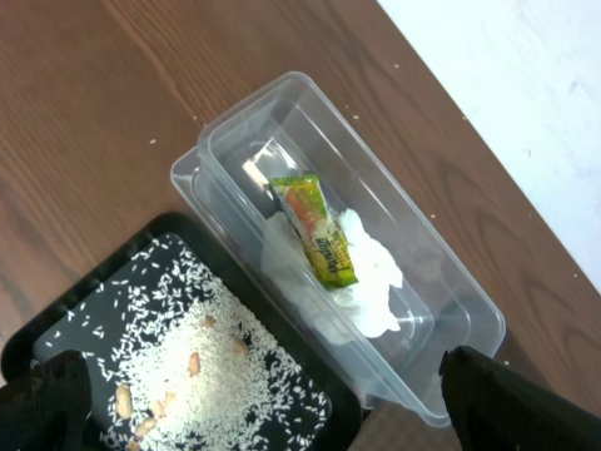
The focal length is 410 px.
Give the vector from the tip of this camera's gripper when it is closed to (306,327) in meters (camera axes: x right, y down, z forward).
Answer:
(0.014, 0.071, 0.325)

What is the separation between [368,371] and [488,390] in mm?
319

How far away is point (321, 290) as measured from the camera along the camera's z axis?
33.8 centimetres

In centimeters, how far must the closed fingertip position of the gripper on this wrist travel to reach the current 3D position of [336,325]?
29.4

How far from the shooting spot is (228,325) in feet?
1.28

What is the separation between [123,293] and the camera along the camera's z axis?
0.36 m

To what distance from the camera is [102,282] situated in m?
0.35

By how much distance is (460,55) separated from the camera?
1.891 ft

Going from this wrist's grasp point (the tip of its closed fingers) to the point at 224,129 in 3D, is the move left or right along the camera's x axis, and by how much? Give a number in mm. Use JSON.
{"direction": "left", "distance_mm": 57}

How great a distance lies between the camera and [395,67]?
0.59m

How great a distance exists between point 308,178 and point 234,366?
0.696 ft

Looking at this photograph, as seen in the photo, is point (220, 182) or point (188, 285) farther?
point (188, 285)

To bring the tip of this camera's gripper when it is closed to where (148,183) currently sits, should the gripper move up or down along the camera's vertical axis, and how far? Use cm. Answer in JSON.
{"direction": "up", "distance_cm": 7.6}

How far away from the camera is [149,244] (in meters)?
0.38

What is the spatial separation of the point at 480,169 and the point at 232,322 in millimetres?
430

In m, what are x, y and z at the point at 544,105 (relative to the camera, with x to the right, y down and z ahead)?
(0.308, -0.152, 0.544)

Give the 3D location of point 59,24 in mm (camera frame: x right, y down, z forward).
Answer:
(-248, -207, 396)

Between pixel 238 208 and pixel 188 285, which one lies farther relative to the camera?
pixel 188 285

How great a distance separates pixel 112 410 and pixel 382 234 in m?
0.31

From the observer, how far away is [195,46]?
45.9 centimetres

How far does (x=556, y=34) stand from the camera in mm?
491

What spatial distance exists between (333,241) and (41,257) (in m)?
0.28

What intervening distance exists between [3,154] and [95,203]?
0.298 ft

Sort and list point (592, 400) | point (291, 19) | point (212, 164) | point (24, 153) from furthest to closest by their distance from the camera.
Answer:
1. point (592, 400)
2. point (291, 19)
3. point (24, 153)
4. point (212, 164)

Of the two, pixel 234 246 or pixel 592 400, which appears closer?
pixel 234 246

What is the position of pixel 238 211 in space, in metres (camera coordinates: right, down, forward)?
(-0.054, -0.012, 0.350)

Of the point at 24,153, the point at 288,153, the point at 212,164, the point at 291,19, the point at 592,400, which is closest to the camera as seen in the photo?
the point at 212,164
